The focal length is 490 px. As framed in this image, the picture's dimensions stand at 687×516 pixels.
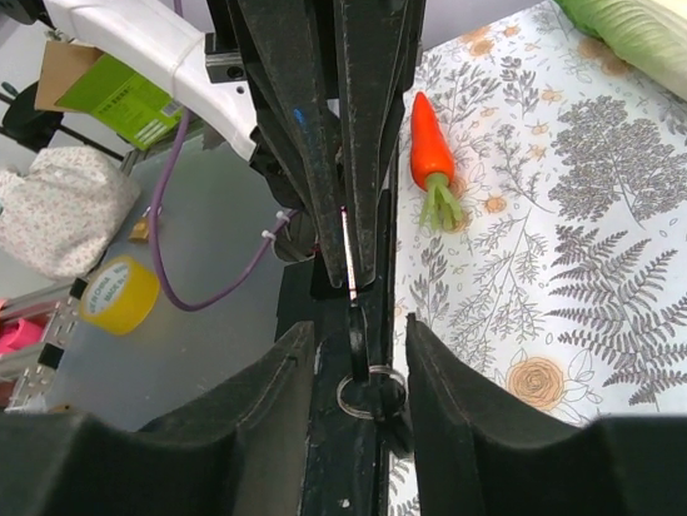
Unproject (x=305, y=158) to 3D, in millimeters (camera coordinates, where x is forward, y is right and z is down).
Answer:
(137, -10, -27)

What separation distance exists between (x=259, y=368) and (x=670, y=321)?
12.70 inches

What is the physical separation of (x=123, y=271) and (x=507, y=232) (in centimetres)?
49.3

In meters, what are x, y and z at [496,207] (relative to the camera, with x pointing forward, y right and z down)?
(0.448, 0.141, -0.047)

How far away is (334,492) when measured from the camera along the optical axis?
378 millimetres

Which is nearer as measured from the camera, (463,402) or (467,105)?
(463,402)

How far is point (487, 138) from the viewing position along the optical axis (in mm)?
502

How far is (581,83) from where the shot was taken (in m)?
0.477

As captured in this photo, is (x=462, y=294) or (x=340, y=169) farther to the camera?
(x=462, y=294)

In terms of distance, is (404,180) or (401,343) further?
(404,180)

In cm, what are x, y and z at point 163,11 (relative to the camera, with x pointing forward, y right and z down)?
(40.9, -14.7, -20.1)

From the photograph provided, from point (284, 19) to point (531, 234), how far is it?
33.9 cm

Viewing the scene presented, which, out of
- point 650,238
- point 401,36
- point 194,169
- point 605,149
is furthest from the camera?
point 194,169

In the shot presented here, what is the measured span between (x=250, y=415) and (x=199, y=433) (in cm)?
1.2

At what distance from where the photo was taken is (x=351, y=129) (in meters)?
0.134

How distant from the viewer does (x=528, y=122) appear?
484mm

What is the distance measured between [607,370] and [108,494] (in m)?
0.355

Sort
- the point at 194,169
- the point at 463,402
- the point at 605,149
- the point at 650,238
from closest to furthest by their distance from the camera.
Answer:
1. the point at 463,402
2. the point at 650,238
3. the point at 605,149
4. the point at 194,169

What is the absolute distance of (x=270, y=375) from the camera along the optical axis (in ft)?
0.325

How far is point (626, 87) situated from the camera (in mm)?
445

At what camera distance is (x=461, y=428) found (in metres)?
0.070

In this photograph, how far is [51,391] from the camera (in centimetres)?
66.5

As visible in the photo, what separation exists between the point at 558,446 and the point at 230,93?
42.5 cm
